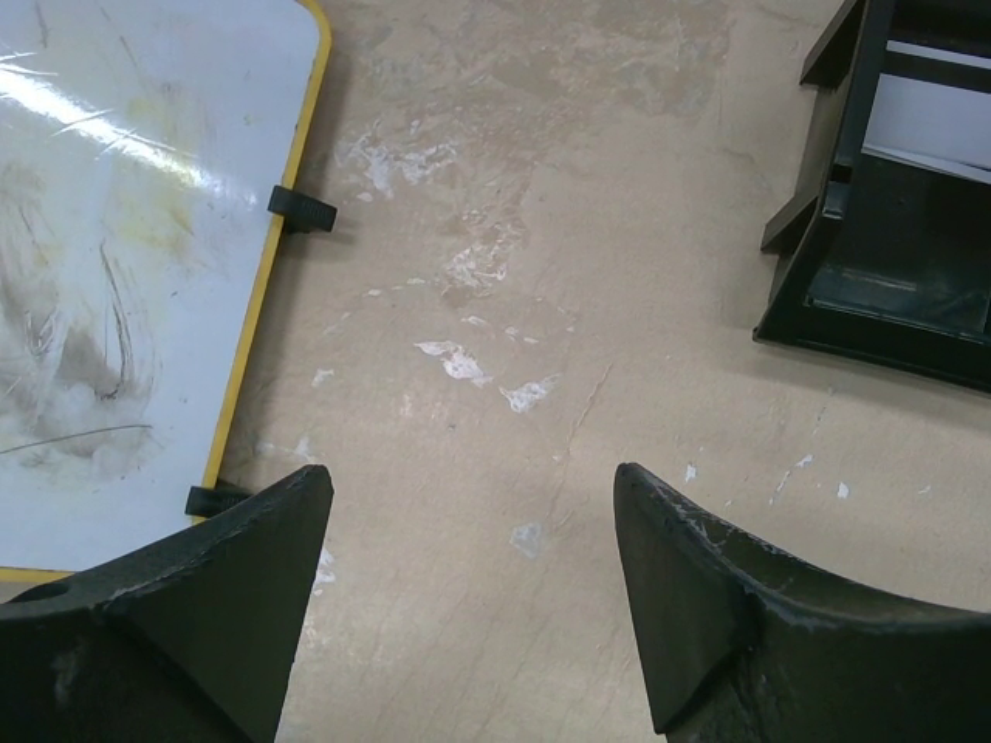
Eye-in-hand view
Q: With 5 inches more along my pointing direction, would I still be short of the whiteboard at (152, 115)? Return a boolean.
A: true
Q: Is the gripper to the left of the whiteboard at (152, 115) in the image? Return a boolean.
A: false
